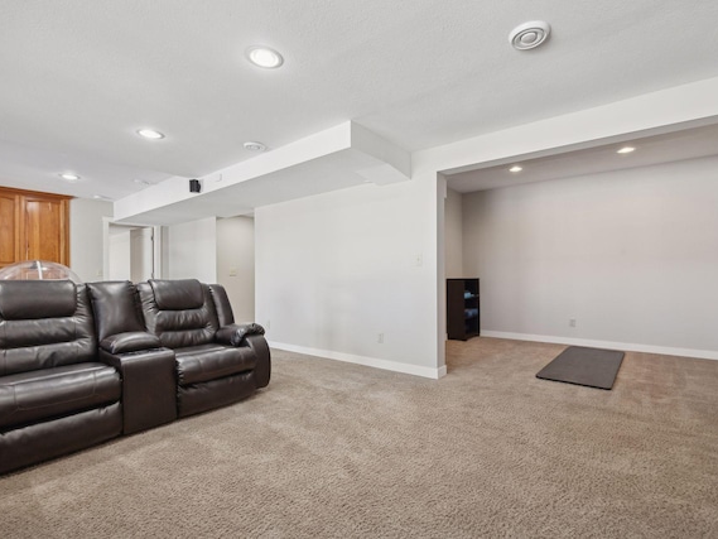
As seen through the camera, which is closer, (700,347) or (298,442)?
(298,442)

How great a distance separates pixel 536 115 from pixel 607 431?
243 centimetres

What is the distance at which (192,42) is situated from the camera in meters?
1.97

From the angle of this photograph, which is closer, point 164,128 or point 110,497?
point 110,497

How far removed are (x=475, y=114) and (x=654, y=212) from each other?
11.3 feet

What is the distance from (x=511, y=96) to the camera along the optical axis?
8.34 ft

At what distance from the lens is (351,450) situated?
7.19ft

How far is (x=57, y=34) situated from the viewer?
1914 mm

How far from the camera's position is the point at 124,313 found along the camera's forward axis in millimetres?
2988

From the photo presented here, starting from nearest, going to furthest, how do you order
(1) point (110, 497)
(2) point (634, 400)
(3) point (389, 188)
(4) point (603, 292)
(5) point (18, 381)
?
(1) point (110, 497), (5) point (18, 381), (2) point (634, 400), (3) point (389, 188), (4) point (603, 292)

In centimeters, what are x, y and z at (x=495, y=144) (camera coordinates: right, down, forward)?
(126, -115, 321)

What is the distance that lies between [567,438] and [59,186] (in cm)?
686

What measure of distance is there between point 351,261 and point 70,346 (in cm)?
277

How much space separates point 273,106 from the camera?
107 inches

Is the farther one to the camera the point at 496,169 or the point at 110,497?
the point at 496,169

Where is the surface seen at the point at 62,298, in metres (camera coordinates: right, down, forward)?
(-2.26, 0.22, 2.78)

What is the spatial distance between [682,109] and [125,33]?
3.51 meters

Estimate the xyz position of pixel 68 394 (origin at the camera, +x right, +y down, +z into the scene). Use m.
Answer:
(-1.73, 0.75, 2.18)

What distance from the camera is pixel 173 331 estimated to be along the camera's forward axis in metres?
3.24

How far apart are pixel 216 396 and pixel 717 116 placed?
4.15 m

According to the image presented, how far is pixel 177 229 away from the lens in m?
6.93

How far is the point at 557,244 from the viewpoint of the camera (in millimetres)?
5308

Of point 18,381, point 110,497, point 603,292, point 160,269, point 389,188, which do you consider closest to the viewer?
point 110,497
